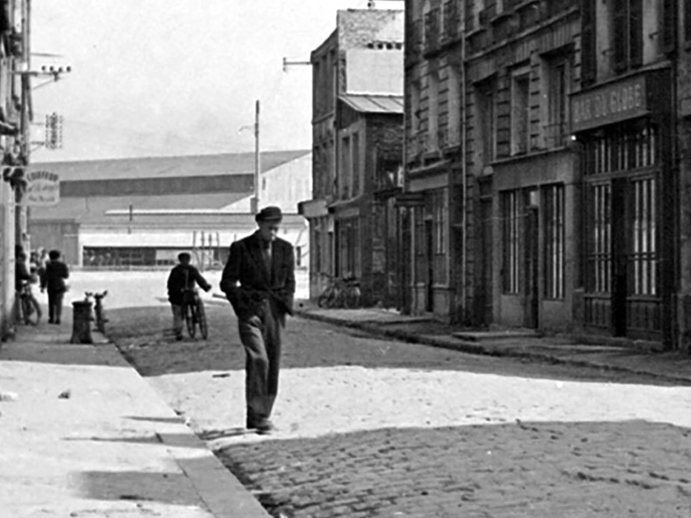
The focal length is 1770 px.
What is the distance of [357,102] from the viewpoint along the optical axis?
56639 millimetres

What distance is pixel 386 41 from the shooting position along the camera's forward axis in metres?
60.2

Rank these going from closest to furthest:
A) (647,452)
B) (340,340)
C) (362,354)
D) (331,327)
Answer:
(647,452) → (362,354) → (340,340) → (331,327)

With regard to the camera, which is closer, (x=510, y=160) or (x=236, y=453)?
(x=236, y=453)

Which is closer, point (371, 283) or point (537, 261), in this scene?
point (537, 261)

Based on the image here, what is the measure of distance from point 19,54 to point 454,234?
1538cm

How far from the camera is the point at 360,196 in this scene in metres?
54.0

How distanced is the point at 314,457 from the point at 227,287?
7.62 feet

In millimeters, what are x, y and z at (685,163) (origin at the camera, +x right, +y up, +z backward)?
(4715, 1330, -24691)

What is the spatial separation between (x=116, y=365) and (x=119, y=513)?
1432 cm

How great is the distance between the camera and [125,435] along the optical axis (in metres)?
13.7

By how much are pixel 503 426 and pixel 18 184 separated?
28470 mm

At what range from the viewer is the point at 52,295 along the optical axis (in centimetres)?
3828

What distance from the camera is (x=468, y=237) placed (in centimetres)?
3692

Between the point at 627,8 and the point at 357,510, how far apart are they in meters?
19.0

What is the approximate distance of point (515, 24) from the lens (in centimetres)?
3318

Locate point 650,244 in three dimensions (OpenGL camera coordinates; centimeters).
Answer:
(453, 22, -2639)

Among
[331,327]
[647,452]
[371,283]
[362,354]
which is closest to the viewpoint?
[647,452]

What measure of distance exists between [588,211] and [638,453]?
1796 cm

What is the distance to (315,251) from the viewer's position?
63.1 m

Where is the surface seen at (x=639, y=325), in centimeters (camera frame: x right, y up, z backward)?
(439, -100, -2656)

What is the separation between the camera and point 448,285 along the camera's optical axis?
38542 millimetres

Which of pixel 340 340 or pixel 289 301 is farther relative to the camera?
pixel 340 340
